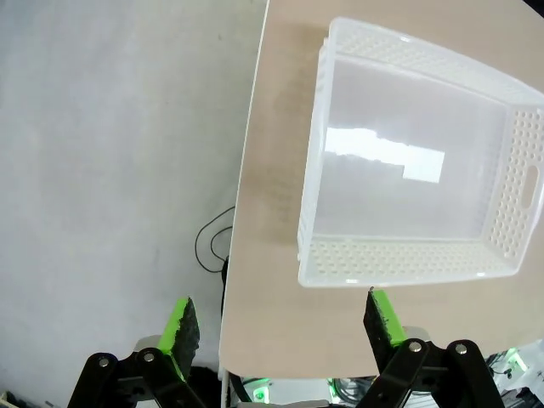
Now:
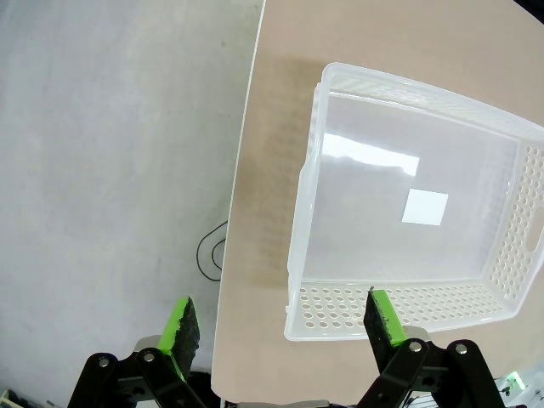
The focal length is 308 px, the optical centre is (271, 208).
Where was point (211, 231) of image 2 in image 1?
[209, 222]
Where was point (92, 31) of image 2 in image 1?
[91, 27]
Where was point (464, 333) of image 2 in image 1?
[467, 298]
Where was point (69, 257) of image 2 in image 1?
[67, 253]
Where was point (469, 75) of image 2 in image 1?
[457, 44]
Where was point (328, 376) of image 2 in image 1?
[337, 342]
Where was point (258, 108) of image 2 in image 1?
[269, 69]
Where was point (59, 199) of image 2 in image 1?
[57, 194]
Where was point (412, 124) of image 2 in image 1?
[408, 86]
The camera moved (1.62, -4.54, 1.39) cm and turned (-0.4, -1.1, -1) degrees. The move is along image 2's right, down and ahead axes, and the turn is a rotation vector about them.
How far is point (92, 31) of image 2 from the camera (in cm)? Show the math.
Same point in image 1: (91, 27)
Lens distortion: too large to triangulate
Depth ≈ 92.5 cm
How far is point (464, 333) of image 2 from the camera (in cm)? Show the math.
Same point in image 1: (467, 298)
Lens distortion: too large to triangulate
Depth ≈ 36.0 cm
